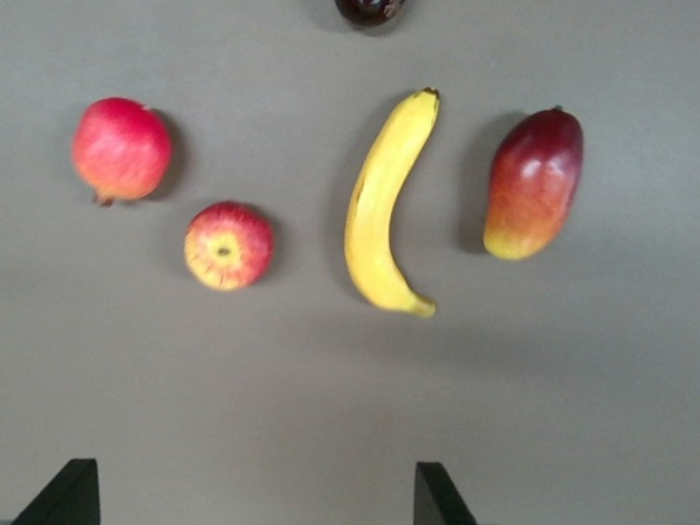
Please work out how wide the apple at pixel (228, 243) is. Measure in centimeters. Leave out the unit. 7.1
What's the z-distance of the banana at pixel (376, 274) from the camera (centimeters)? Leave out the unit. 45.2
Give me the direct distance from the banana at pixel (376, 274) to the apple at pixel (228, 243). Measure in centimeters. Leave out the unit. 12.7
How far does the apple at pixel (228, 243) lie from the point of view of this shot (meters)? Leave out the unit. 0.424
